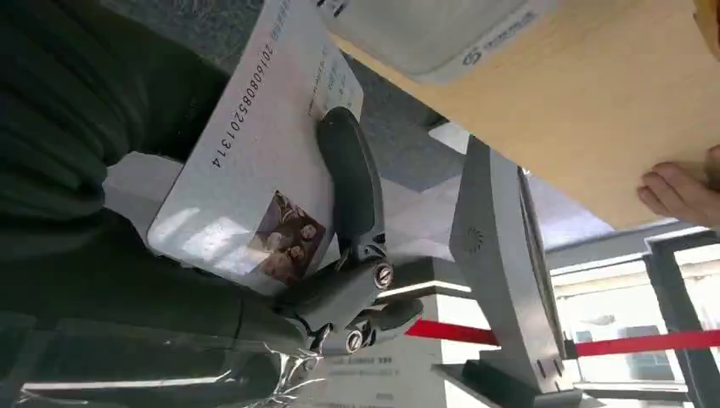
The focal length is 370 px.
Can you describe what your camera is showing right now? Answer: A dark robotic gripper is holding a pale card with a small photo and printed text on it, near a light wooden surface where someone's hand is resting.
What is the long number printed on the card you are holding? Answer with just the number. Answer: 201608085201314
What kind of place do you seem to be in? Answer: I seem to be indoors, in a room with large windows and a light wooden counter.
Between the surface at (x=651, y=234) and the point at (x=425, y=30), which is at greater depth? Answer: the surface at (x=651, y=234)
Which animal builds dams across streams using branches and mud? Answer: The beaver
